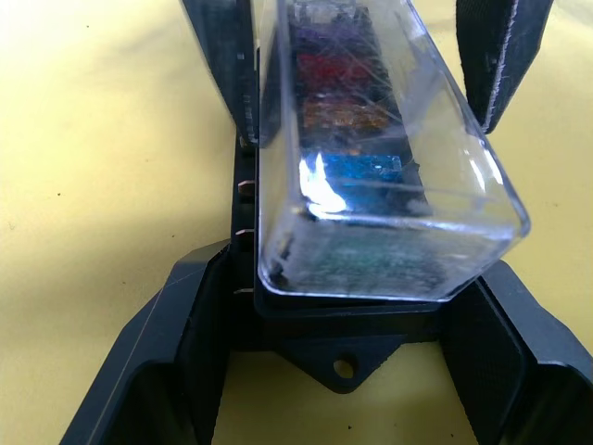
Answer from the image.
Q1. Now find how far the point at x=361, y=413 is from the fuse box @ x=337, y=348. Round it.
A1. 0.02 meters

Q2. Is it more than 0.2 meters from the camera to the point at x=78, y=260?
A2. no

Q3. Which sits closer to the camera, the point at x=79, y=236 or the point at x=498, y=169, in this frame?
A3. the point at x=498, y=169

Q4. Along the viewing direction, how far away is the fuse box @ x=337, y=348? Round it.
A4. 0.08 meters

